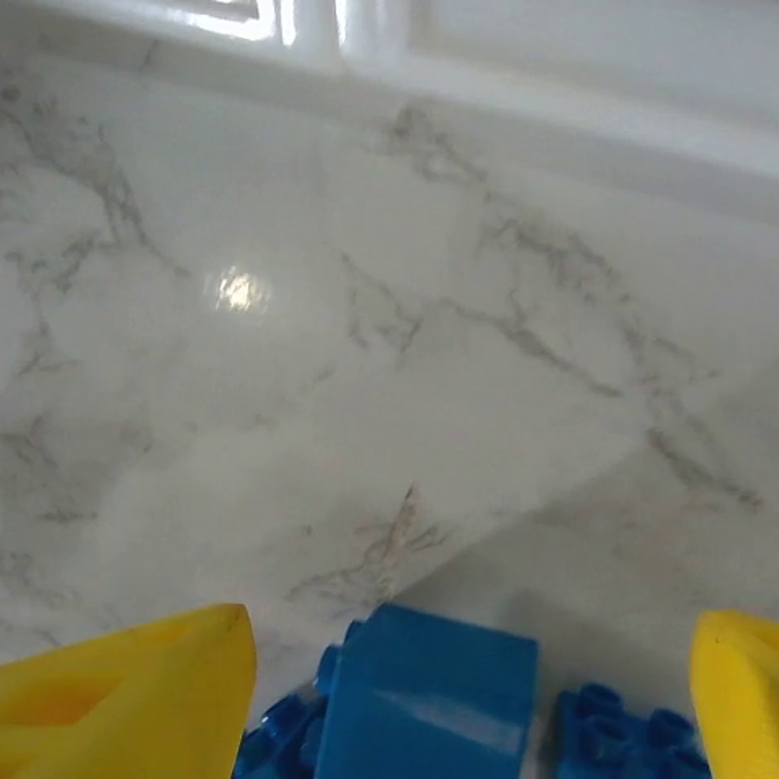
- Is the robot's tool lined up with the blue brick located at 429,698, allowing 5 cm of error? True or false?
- true
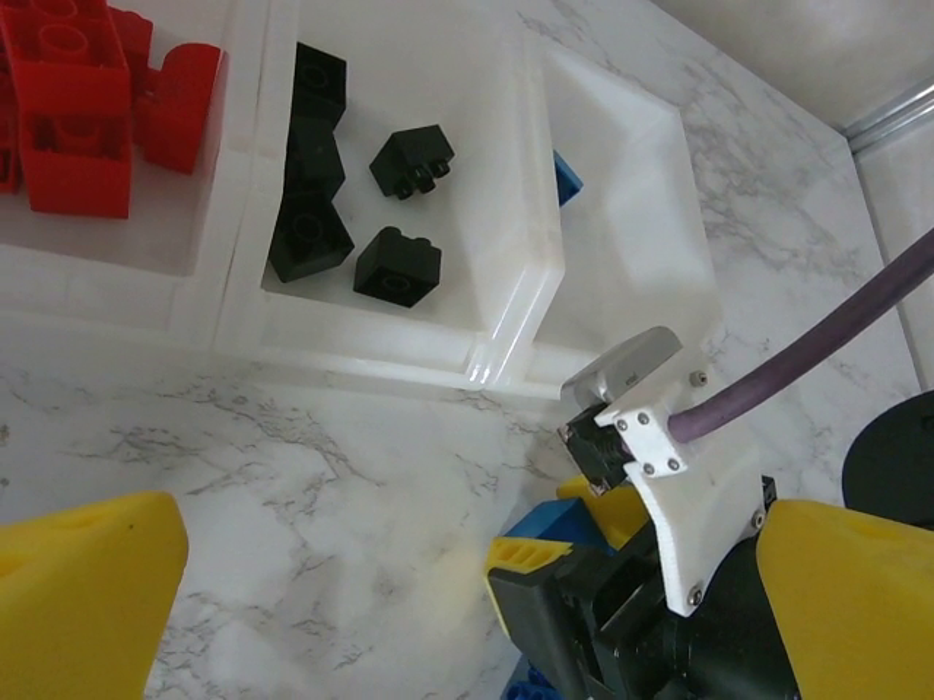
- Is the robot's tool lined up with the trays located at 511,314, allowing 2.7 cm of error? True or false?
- false
